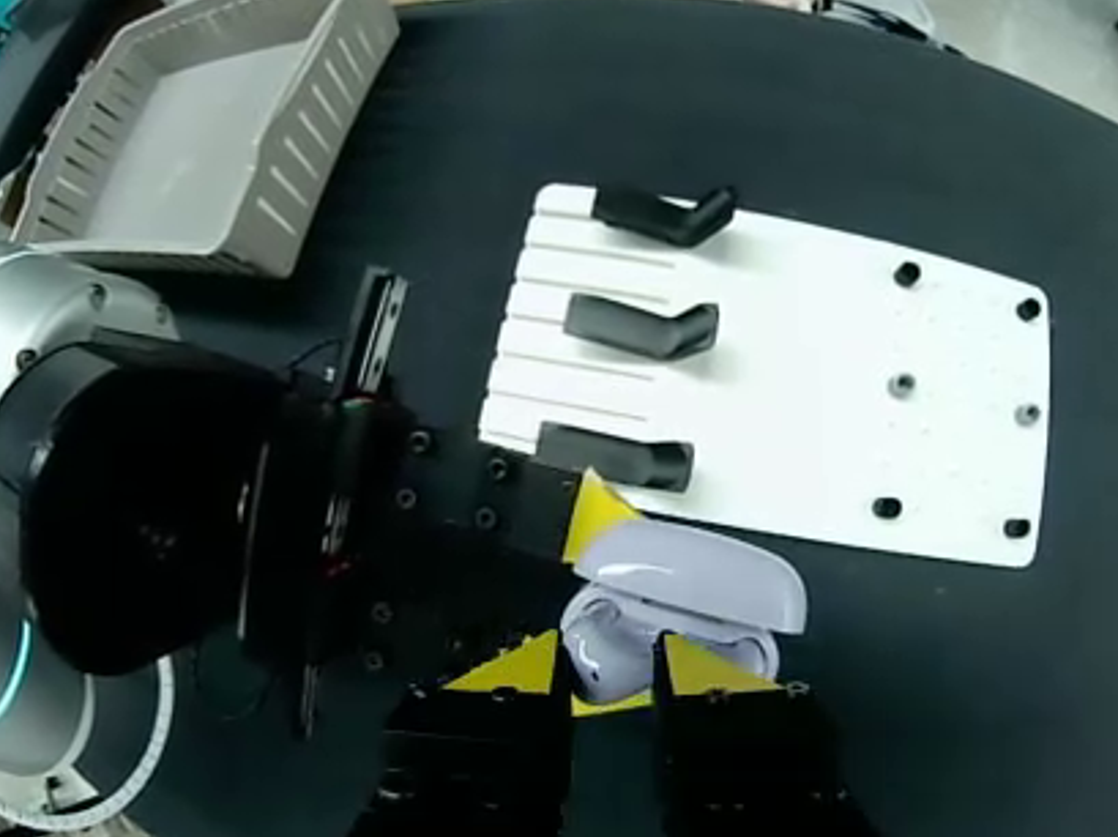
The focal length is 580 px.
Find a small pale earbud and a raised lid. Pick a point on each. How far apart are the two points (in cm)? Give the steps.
Small pale earbud: at (608, 649), depth ≈ 10.9 cm
Raised lid: at (698, 578), depth ≈ 10.8 cm
Gap across the image ≈ 2.3 cm
Depth gap = 10.9 − 10.8 = 0.1 cm
Straight-line distance = √(gap across the image² + depth gap²) = √(2.3² + 0.1²) = 2.3 cm
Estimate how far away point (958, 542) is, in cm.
24.9
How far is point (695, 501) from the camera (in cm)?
26.5
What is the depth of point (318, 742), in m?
0.267
